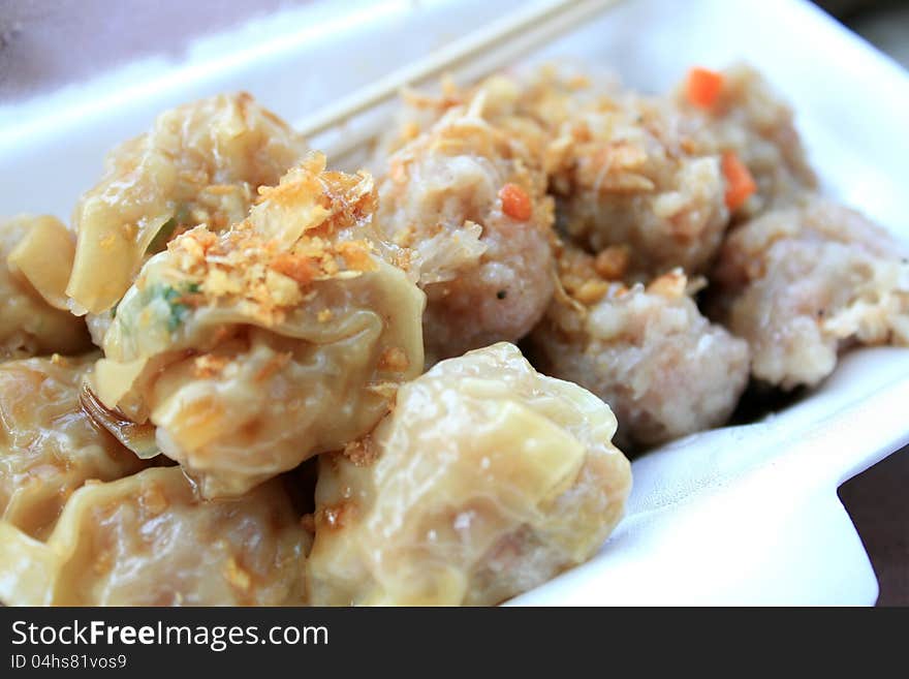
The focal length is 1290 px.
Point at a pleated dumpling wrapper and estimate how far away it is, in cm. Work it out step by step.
Position in the image: (264, 334)
Edge pixels: (156, 433), (379, 241)
Size in the image = sqrt((379 - 156)**2 + (433 - 241)**2) = 294 px
Physical size ~ 3.3 cm
Depth = focal length * physical size / size in the image = 1290 * 3.3 / 294 = 14.5 cm
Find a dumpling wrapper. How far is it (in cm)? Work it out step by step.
Position in the image: (469, 489)
Edge pixels: (308, 563), (615, 421)
Size in the image = sqrt((615 - 308)**2 + (563 - 421)**2) = 338 px
Physical size ~ 3.7 cm
Depth = focal length * physical size / size in the image = 1290 * 3.7 / 338 = 14.1 cm
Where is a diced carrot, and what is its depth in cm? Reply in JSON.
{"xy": [737, 181], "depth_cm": 21.9}
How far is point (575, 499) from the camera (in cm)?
14.3
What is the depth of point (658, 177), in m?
0.201
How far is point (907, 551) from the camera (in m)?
0.180
